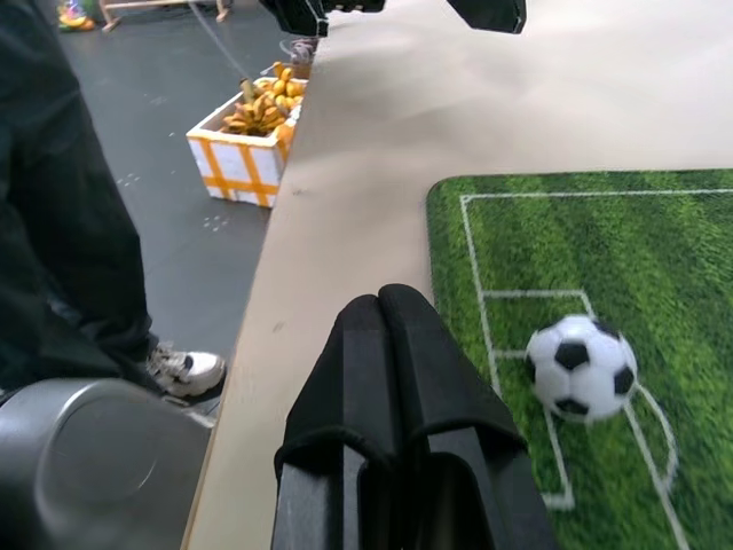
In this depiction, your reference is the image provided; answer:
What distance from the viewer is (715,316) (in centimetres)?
12.3

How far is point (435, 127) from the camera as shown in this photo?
0.20 metres

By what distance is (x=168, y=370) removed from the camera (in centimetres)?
87.8

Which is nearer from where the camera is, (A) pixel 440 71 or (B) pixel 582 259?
(B) pixel 582 259

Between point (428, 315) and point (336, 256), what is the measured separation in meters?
0.07

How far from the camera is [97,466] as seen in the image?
0.23 metres

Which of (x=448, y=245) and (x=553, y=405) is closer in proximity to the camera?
(x=553, y=405)

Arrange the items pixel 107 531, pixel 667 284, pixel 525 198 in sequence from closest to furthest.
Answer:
pixel 667 284 → pixel 525 198 → pixel 107 531

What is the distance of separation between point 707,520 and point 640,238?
0.08 meters

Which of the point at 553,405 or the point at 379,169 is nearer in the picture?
the point at 553,405

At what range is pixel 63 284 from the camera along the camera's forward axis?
73.1cm

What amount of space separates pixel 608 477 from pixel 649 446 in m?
0.01

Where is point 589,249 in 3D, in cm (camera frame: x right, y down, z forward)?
(7.2, -0.8, 14.2)

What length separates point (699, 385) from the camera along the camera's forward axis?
0.11 meters

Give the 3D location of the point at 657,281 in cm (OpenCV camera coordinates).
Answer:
(8.8, 0.2, 13.2)

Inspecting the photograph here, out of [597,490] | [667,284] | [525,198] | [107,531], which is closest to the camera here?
[597,490]

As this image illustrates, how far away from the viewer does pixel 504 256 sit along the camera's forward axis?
0.469ft

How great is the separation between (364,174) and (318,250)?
0.05 metres

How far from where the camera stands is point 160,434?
0.27 meters

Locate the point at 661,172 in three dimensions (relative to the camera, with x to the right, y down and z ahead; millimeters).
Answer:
(112, -37, 166)

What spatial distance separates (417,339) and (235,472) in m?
0.06

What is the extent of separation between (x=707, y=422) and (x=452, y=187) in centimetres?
10.3

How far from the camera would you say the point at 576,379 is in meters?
0.10
